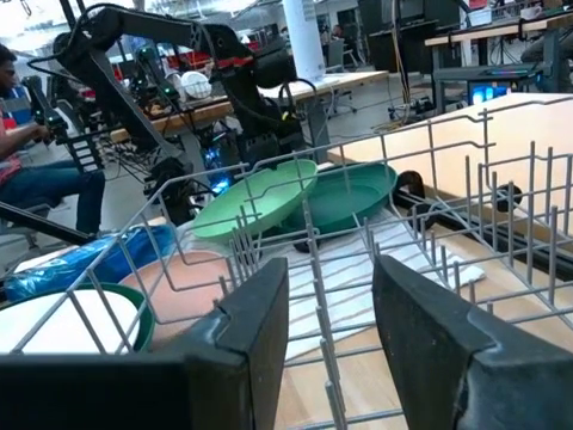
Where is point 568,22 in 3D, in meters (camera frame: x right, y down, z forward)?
(1.992, -1.359, 2.658)

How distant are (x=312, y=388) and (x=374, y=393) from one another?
0.058 m

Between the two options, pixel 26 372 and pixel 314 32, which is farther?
pixel 314 32

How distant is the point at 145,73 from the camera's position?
225.9 cm

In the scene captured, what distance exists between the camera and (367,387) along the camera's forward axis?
1.167 feet

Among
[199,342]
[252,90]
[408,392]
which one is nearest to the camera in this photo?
[199,342]

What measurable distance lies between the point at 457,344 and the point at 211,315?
1.69 inches

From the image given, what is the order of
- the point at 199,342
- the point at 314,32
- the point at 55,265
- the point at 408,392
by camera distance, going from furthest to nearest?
1. the point at 314,32
2. the point at 55,265
3. the point at 408,392
4. the point at 199,342

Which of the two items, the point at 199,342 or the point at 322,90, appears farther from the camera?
the point at 322,90

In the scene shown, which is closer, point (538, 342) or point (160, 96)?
point (538, 342)

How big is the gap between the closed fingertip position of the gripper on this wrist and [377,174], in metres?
0.668

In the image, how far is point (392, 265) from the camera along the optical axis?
0.323 ft

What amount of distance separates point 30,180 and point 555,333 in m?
2.834

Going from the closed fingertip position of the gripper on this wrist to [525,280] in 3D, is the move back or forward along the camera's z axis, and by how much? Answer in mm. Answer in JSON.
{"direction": "forward", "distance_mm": 289}

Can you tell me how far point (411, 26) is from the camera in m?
3.667

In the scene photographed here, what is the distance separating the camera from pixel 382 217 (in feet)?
2.120

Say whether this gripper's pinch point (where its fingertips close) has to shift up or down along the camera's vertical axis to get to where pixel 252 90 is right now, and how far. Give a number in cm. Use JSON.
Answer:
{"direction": "up", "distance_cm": 24.4}

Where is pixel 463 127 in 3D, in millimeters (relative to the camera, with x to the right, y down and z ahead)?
(497, -246, 1071)

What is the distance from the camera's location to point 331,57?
481.8cm

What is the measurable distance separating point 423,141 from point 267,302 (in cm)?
103.1

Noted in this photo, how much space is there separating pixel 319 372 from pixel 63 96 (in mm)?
2499

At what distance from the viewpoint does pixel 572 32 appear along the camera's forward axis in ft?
9.318

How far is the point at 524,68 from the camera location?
2790 mm

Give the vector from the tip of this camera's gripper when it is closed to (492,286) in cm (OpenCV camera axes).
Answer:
(22.6, 6.4, 33.4)

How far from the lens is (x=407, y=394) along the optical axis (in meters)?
0.084

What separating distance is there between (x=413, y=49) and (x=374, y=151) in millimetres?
3282

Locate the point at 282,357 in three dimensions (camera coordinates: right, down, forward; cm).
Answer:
(-0.1, 3.5, 9.5)
